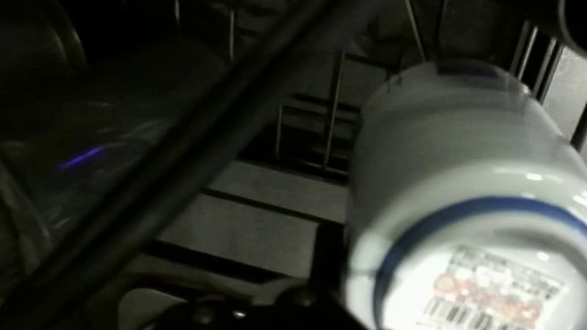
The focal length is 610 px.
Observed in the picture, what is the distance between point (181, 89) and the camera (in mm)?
281

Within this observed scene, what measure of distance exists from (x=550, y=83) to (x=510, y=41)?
0.099 ft

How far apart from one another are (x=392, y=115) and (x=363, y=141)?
0.038ft

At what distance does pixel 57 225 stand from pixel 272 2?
5.97 inches

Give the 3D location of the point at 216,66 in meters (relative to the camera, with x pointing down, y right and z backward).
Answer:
(-0.047, -0.036, -0.303)

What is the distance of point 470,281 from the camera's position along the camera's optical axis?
0.13m

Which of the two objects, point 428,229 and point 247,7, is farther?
point 247,7

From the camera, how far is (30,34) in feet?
0.99

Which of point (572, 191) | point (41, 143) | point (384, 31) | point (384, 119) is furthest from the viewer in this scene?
point (384, 31)

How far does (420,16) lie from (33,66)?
0.18 metres

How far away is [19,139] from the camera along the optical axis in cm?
23.0

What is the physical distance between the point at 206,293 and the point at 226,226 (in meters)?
0.07

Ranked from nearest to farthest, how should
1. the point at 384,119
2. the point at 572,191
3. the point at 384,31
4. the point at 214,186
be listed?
the point at 572,191
the point at 384,119
the point at 384,31
the point at 214,186

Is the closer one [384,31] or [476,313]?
[476,313]

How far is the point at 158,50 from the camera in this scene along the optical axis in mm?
296

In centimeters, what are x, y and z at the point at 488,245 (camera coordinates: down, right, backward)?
(1.8, 4.3, -12.9)

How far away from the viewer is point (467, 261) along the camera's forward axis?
5.17 inches

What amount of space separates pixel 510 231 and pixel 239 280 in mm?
336

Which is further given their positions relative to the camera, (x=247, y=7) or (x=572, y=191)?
(x=247, y=7)

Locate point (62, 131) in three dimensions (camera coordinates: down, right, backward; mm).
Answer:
(-12, -85, -242)

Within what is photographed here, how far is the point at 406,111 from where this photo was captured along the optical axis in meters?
0.16

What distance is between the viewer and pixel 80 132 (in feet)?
0.80

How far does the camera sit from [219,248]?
17.10 inches
